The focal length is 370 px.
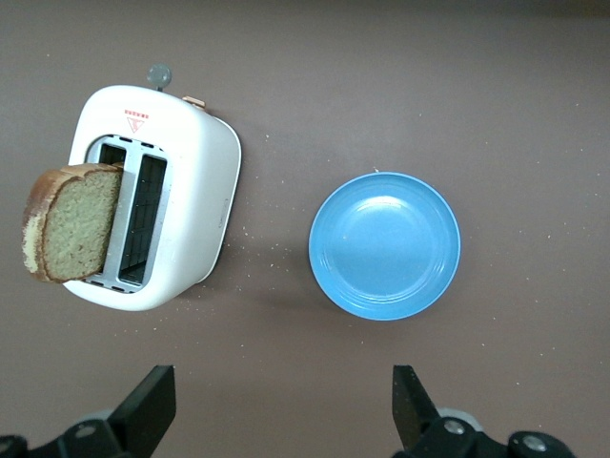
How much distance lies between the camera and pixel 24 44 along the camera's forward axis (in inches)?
19.60

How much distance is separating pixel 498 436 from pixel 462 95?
19.07 inches

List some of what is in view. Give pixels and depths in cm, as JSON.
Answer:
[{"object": "white toaster", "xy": [192, 219], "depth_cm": 36.7}, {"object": "blue plate", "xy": [386, 244], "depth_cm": 50.0}]

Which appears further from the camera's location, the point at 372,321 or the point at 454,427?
the point at 372,321

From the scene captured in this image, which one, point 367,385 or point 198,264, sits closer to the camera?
point 198,264

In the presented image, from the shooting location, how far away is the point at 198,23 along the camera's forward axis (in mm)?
485

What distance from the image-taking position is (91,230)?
340 mm

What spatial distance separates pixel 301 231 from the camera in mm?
511

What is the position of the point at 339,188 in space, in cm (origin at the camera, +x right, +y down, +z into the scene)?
(4.0, -5.8, 47.6)

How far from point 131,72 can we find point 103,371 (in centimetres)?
43.3

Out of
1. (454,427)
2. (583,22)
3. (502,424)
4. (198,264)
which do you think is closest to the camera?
(454,427)

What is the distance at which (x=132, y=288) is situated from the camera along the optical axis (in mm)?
366

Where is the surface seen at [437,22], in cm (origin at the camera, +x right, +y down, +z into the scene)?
(16.6, -27.2, 47.2)

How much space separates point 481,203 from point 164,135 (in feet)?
1.319

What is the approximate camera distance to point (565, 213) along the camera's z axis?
49.2 centimetres

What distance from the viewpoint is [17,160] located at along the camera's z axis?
20.41 inches

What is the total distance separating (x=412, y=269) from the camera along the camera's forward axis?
500 mm

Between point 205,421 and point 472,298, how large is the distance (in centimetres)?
43.0
